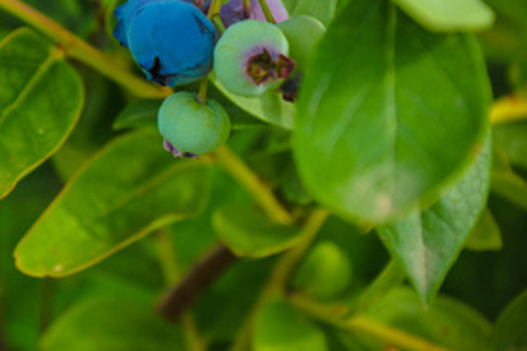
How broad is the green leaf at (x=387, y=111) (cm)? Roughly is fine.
3 cm

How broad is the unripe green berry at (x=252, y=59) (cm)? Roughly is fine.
1 cm

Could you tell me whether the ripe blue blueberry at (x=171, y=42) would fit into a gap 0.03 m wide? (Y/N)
Y

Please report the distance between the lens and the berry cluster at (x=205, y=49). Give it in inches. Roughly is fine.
7 in

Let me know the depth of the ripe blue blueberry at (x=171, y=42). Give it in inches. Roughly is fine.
7 in

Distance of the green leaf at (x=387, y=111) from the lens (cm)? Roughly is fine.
16 cm

